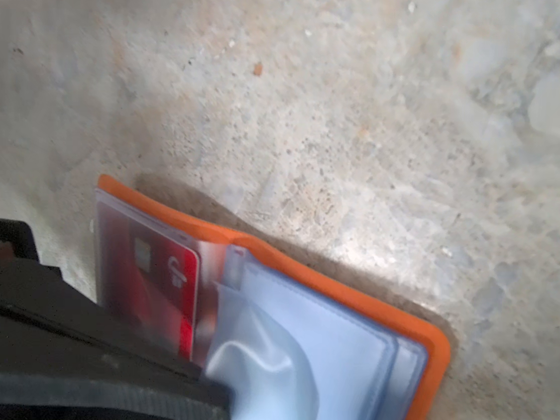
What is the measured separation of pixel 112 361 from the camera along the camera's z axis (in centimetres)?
10.0

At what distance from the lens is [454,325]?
8.0 centimetres

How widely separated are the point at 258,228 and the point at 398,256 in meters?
0.050

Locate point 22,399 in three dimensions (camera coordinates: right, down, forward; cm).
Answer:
(-6.3, 4.4, 8.9)

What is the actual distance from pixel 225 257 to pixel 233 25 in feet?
0.221

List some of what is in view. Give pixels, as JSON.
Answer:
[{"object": "clear sleeve", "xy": [269, 378]}]

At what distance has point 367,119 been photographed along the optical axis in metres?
0.092

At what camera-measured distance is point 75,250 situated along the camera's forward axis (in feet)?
0.647

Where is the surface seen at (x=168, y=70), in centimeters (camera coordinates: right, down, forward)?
(-3.7, -4.4, 13.6)

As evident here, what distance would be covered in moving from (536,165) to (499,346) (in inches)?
1.65

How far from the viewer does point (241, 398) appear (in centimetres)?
10.6

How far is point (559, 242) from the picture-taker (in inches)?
2.59

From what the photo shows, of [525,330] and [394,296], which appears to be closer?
[525,330]

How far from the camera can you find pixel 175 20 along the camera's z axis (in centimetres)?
13.1

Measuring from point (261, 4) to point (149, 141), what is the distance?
0.219 ft

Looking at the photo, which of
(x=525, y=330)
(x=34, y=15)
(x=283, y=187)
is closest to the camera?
(x=525, y=330)

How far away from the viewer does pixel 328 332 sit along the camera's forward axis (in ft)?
0.313

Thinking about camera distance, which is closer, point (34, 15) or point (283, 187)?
point (283, 187)
